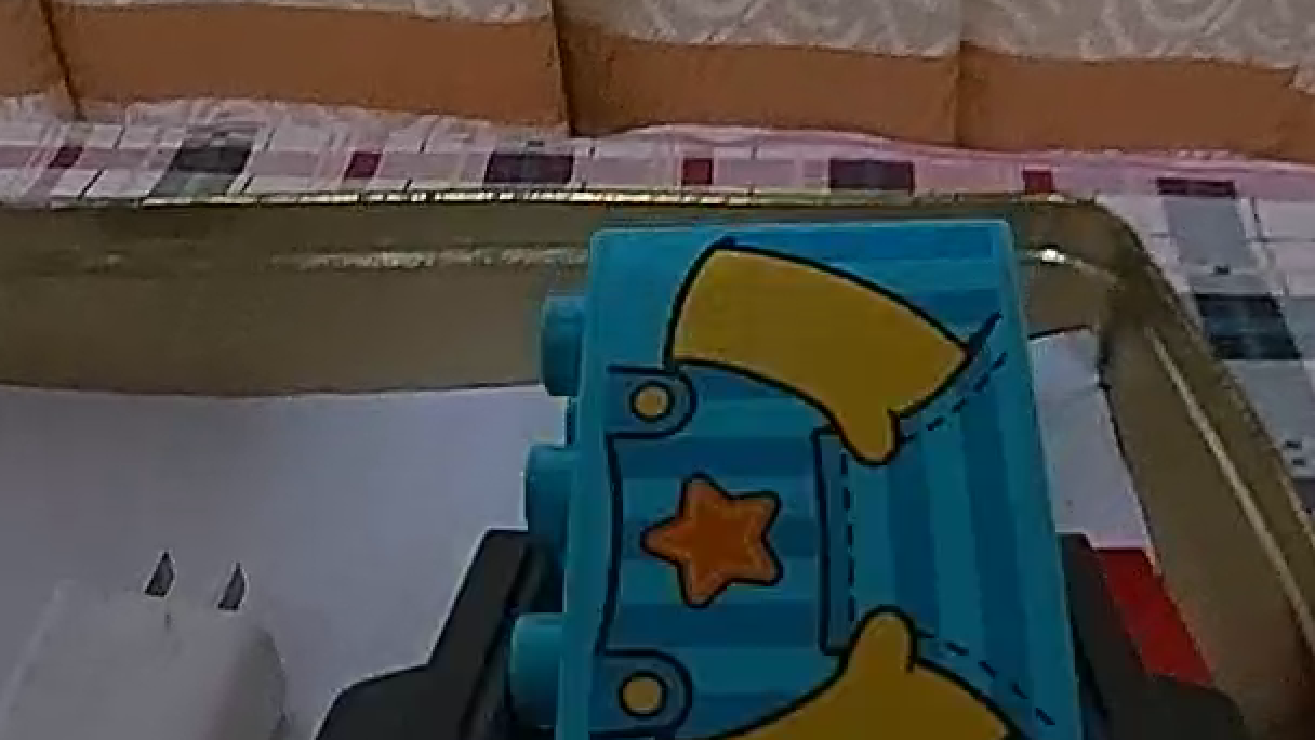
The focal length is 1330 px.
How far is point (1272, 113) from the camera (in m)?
0.340
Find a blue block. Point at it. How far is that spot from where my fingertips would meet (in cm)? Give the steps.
Where the fingertips would meet: pixel (788, 592), depth ≈ 12.9 cm
Blue block: pixel (816, 643), depth ≈ 9.4 cm
Ahead = object depth − fingertip depth = 9.4 − 12.9 = -3.5 cm
Right of the fingertips ≈ 0.2 cm
Down from the fingertips ≈ -0.6 cm
Straight-line distance = √(ahead² + right² + down²) = √((-3.5)² + 0.2² + (-0.6)²) = 3.6 cm
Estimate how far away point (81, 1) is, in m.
0.330
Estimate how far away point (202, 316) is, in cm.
22.4
